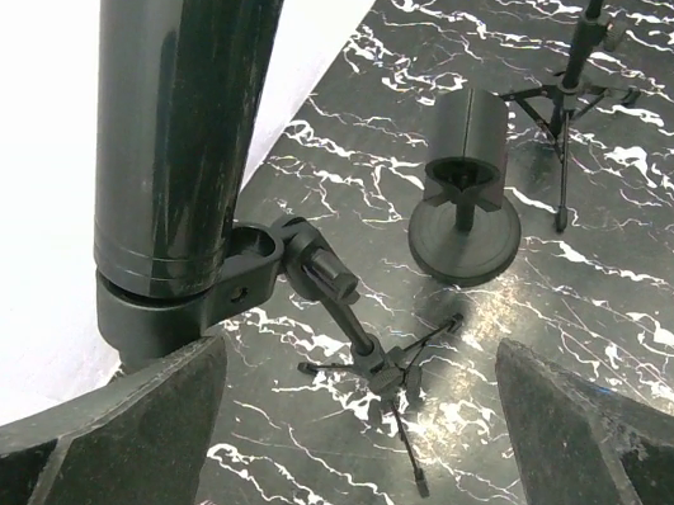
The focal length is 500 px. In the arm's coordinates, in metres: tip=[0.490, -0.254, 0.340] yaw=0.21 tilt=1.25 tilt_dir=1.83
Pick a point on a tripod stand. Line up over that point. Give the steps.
Tripod stand: at (597, 28)
Going straight down, the gripper lands at: (416, 439)
Error right in the picture ≈ 0.154 m
Error up in the picture ≈ 0.282 m
Picture right, in the arm's axes = (cos(yaw), sin(yaw)) = (cos(0.21), sin(0.21)) = (0.978, 0.208)
Picture up, in the arm's axes = (-sin(yaw), cos(yaw)) = (-0.208, 0.978)
Move = error right · picture right + error up · picture up = 0.154 · (0.978, 0.208) + 0.282 · (-0.208, 0.978) = (0.092, 0.308) m
Target = tip + move = (0.490, -0.254) + (0.092, 0.308) = (0.582, 0.054) m
Length of the move = √(0.092² + 0.308²) = 0.321 m
Lined up before moving (within 0.02 m)? 0.321 ≥ 0.02, so no
